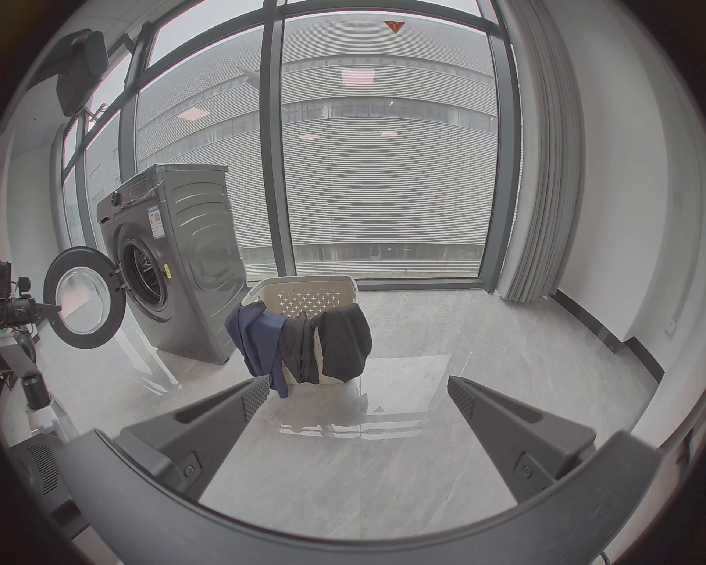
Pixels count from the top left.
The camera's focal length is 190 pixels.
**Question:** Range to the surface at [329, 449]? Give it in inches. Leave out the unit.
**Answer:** 18.3

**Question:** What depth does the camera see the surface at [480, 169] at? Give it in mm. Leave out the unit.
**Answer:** 1019

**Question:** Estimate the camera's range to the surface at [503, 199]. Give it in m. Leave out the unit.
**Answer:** 1.002

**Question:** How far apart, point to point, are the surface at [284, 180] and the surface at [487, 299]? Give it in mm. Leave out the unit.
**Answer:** 1609

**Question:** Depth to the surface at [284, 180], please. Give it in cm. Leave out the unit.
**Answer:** 109.9

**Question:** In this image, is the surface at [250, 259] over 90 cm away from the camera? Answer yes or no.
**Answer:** Yes

